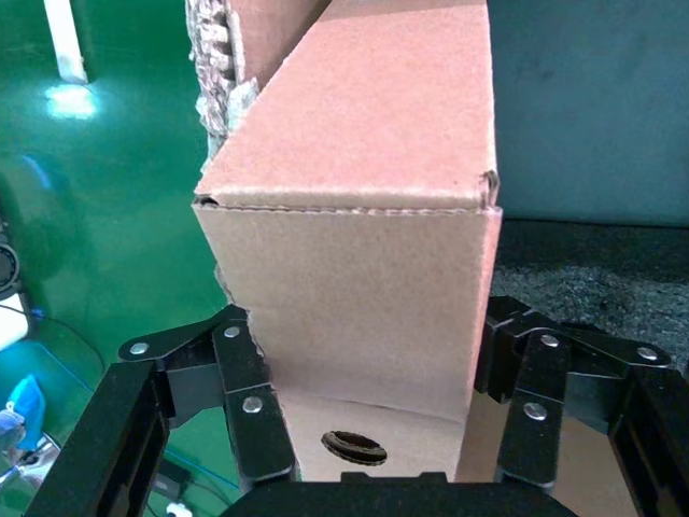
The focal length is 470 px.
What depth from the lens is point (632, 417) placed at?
10.8 cm

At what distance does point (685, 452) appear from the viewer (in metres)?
0.09

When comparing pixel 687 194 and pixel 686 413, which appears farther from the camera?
pixel 687 194

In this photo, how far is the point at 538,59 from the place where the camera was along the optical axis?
0.31 m

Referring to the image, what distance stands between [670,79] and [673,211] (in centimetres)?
8.6

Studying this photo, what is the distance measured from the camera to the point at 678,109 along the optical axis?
11.48 inches

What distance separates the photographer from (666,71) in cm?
28.6

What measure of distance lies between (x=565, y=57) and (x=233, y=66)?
0.808 feet

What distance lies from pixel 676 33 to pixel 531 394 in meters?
0.28

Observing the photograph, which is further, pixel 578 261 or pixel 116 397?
pixel 578 261

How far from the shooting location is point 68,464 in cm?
8.3

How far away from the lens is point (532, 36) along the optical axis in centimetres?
30.3

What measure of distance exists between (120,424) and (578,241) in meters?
0.29

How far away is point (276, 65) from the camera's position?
166 millimetres

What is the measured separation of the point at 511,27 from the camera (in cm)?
30.5

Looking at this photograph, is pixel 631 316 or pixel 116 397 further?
pixel 631 316

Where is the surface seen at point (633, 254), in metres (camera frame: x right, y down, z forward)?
(0.174, -0.002, 0.280)

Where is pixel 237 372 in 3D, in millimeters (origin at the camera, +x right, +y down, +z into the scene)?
(-25, 26, 108)

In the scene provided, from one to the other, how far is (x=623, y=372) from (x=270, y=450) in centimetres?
8.6

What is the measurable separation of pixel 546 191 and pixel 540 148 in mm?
31

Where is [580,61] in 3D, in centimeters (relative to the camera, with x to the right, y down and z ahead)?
(15.1, -12.6, 30.0)
